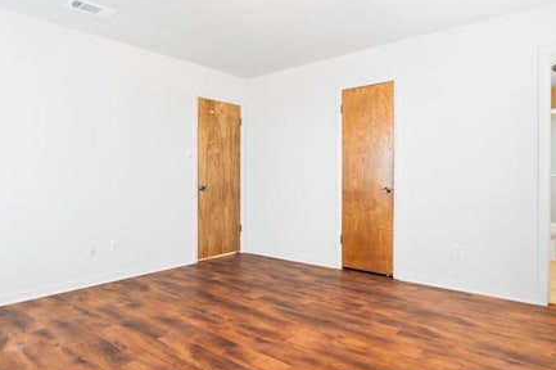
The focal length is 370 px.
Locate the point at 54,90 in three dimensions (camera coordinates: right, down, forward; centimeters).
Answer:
(-216, -91, 346)

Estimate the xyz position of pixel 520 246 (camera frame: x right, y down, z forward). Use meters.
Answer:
(2.18, 0.55, 3.40)

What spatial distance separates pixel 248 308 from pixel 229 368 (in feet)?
3.26

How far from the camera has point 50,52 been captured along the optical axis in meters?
3.42

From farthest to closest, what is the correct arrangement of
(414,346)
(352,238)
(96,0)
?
(352,238) → (96,0) → (414,346)

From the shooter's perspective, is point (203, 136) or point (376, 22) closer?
point (376, 22)

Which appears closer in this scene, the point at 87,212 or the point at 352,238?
the point at 87,212

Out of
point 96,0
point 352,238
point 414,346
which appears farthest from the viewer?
point 352,238

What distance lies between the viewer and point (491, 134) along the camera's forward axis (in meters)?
3.57

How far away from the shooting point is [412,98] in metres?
4.04

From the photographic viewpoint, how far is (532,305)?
10.7 feet

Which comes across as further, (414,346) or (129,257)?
(129,257)

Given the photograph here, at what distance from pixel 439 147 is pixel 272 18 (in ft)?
6.96

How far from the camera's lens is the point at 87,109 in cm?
372

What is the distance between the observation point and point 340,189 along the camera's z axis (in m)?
4.62

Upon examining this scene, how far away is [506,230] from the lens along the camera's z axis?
3484 mm

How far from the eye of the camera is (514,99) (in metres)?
3.44

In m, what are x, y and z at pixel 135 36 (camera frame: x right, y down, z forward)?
(-1.51, -1.57, 3.82)

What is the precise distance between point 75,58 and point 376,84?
3.25 metres

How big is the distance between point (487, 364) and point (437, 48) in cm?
299

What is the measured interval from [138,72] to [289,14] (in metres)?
1.93

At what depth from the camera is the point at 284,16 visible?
3364 mm

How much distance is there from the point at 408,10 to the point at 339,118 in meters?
1.54
